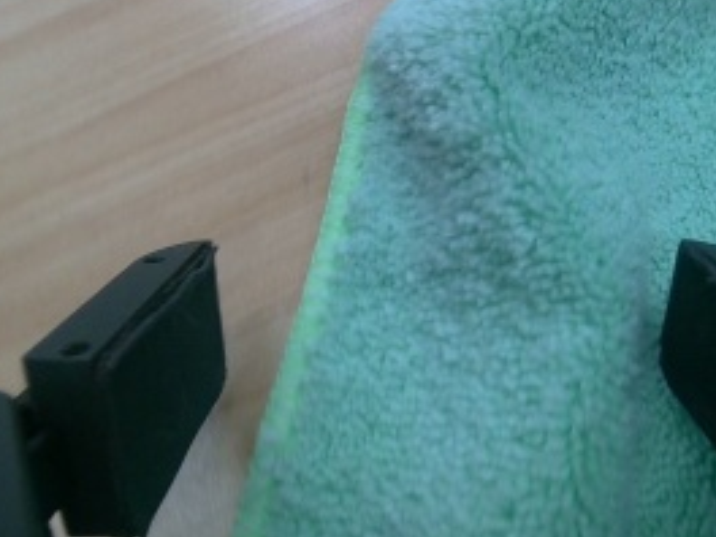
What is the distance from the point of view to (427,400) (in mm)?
92

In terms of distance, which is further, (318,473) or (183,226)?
(183,226)

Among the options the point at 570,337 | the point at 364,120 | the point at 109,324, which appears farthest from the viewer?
the point at 364,120

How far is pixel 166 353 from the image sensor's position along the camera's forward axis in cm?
7.9

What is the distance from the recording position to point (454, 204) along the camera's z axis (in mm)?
103

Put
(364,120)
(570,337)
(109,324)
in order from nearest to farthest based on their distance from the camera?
1. (109,324)
2. (570,337)
3. (364,120)

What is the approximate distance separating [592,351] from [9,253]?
0.379ft

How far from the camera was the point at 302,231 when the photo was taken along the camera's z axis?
0.119 m

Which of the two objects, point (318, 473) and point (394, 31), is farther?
point (394, 31)

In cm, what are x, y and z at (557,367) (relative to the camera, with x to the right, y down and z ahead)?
(3.2, 1.6, 9.1)

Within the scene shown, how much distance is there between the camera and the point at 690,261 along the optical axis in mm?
85

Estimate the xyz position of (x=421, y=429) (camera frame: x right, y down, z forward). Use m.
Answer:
(0.010, 0.025, 0.090)

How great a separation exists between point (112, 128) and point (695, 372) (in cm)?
12.7

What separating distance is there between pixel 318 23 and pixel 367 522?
0.369 feet

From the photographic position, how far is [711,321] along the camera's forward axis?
0.080 m

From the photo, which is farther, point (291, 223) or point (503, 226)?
point (291, 223)

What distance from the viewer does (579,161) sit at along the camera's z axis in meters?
0.107

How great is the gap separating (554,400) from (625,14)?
0.276ft

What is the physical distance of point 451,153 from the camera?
0.106 metres

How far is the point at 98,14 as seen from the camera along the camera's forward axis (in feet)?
0.502

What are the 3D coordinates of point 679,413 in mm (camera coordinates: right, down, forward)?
(51, 23, 89)

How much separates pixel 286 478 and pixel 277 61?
0.311 ft

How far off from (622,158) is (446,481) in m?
0.069
